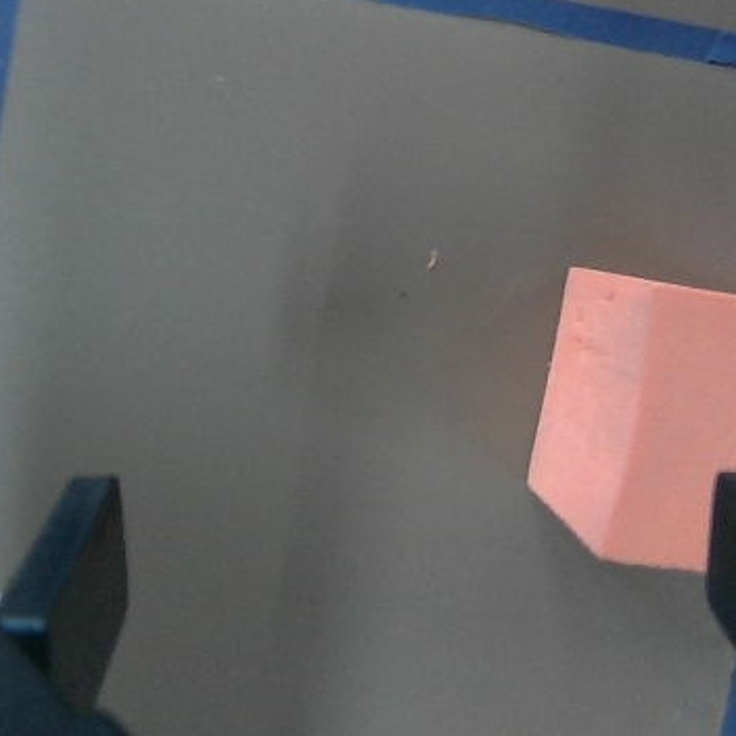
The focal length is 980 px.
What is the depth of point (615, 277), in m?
0.249
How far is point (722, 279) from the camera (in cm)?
28.0
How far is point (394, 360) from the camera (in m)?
0.274
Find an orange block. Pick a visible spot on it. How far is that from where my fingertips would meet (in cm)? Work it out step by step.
Where the fingertips would meet: pixel (413, 506), depth ≈ 15.9 cm
Orange block: pixel (682, 385), depth ≈ 22.0 cm
Forward = object depth − fingertip depth = 22.0 − 15.9 = 6.1 cm
Right of the fingertips ≈ 6.5 cm
Down from the fingertips ≈ -1.2 cm
Distance = √(forward² + right² + down²) = √(6.1² + 6.5² + (-1.2)²) = 9.0 cm
